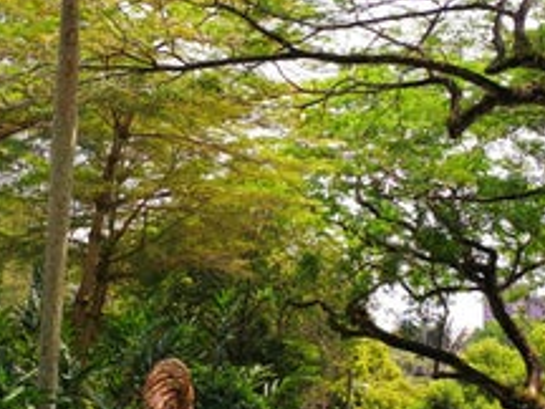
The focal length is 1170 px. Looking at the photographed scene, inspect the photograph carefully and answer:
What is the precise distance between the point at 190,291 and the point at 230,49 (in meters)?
9.17

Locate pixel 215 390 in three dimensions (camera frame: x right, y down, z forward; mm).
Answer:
(-714, 2295, 14514)

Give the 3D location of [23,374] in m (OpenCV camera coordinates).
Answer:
(-2.44, 1.67, 11.36)

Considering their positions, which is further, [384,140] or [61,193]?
[384,140]

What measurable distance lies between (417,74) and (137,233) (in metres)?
7.67

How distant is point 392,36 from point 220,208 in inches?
316

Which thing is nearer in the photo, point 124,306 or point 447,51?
point 447,51

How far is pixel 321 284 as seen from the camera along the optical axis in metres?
16.8

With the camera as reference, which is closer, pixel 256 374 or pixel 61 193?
pixel 61 193

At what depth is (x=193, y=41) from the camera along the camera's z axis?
13.7 m

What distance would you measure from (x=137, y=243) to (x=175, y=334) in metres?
4.87

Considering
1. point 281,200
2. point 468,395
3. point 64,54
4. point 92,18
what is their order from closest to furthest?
point 64,54 → point 92,18 → point 281,200 → point 468,395

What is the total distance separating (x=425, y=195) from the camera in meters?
12.8

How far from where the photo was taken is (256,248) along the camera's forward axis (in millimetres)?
18527

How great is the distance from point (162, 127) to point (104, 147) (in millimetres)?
1762

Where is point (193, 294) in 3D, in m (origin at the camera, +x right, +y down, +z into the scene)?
(-1.39, 1.55, 20.29)

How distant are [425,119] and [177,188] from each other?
16.4 feet

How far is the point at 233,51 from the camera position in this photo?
447 inches

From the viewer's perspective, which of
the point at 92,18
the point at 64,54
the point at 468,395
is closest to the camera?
the point at 64,54

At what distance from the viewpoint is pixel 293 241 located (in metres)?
19.2

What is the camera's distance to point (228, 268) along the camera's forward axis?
59.6 feet

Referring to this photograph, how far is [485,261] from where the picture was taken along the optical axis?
14051 mm

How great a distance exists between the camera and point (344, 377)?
2076cm
